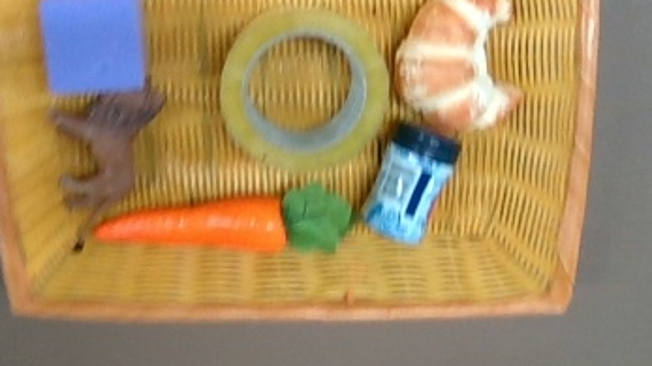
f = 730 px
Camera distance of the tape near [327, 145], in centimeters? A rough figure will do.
49cm.
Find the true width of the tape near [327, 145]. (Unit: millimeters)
111mm.
